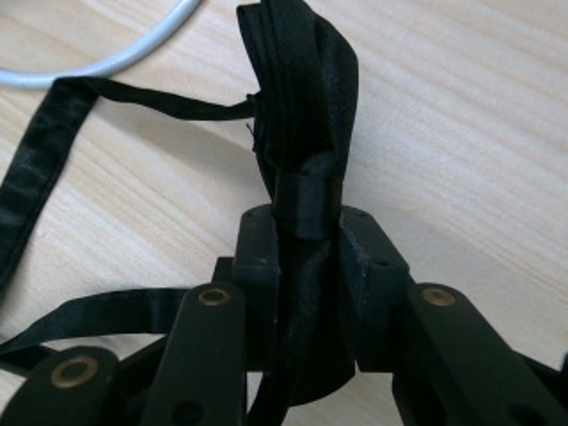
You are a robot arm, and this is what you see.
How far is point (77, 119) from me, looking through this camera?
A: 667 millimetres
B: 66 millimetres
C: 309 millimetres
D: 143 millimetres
D
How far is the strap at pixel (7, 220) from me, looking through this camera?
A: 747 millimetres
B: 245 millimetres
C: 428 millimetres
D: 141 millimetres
D
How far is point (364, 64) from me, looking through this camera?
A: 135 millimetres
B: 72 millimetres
A
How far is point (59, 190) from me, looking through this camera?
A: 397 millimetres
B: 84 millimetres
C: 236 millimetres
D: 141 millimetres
D
